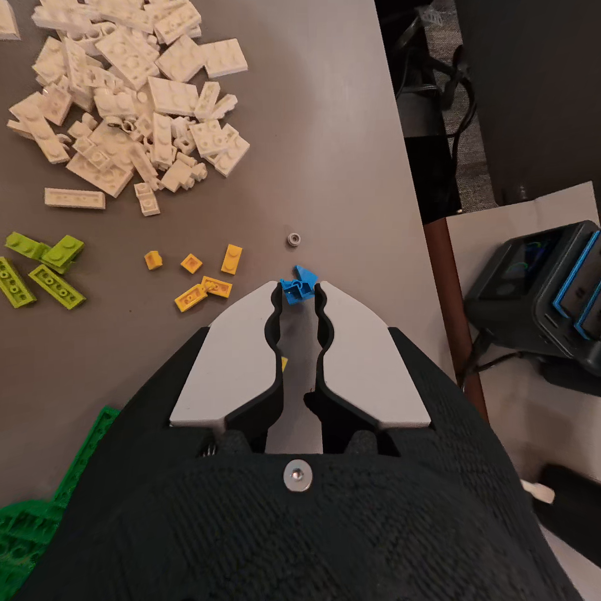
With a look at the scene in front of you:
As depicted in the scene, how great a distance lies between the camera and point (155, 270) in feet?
0.455

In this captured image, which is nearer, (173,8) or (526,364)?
(173,8)

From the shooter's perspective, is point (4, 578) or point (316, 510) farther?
point (4, 578)

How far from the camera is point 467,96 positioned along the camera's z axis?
0.274 metres

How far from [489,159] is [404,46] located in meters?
0.123

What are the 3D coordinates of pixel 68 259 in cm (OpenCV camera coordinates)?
(-11.5, -2.0, 12.4)

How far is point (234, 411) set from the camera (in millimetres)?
65

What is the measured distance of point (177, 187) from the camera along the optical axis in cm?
13.8

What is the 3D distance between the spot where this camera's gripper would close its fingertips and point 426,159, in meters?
0.198

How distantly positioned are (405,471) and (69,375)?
0.522ft

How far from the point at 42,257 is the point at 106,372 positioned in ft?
0.208

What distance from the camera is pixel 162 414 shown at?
2.56 inches

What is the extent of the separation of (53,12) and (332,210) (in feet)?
0.556

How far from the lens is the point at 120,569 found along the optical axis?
0.128ft

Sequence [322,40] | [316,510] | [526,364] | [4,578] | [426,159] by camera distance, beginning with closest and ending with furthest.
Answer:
[316,510] → [4,578] → [322,40] → [526,364] → [426,159]

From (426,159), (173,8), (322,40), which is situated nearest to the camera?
(173,8)

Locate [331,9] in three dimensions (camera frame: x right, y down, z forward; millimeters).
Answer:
(20, -190, 165)

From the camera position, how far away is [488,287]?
17.2 cm

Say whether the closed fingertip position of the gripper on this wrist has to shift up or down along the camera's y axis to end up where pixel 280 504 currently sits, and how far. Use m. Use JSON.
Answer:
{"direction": "down", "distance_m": 0.045}

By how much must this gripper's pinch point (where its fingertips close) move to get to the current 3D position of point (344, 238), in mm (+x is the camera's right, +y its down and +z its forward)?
(29, -32, 21)

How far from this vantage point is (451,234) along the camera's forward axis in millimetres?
184

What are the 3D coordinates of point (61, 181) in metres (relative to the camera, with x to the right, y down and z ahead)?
(-0.122, -0.061, 0.129)

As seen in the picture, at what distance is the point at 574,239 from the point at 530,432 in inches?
5.92

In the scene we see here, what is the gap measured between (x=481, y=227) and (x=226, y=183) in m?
0.186

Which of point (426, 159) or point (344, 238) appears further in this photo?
point (426, 159)

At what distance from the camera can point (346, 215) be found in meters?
0.166

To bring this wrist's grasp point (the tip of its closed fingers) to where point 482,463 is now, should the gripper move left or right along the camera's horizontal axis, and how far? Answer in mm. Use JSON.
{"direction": "right", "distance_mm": 40}
